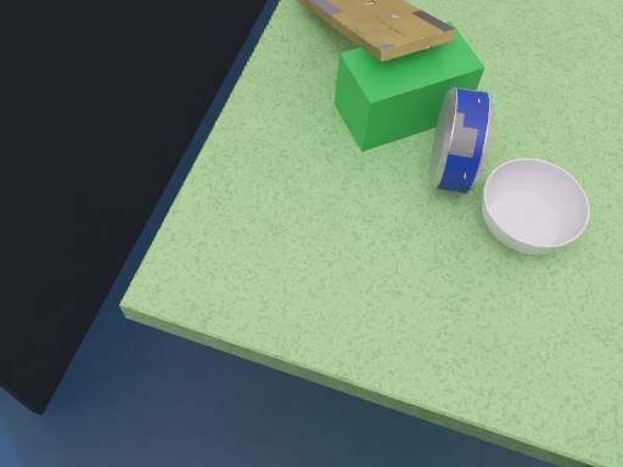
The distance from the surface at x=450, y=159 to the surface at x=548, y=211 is 11.0 centimeters.
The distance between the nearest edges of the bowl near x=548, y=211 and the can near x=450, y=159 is 0.7 centimeters.
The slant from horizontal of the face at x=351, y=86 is 90 degrees.
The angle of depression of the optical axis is 60 degrees.
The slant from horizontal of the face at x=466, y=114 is 11 degrees.
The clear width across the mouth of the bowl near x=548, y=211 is 8.2 centimeters.
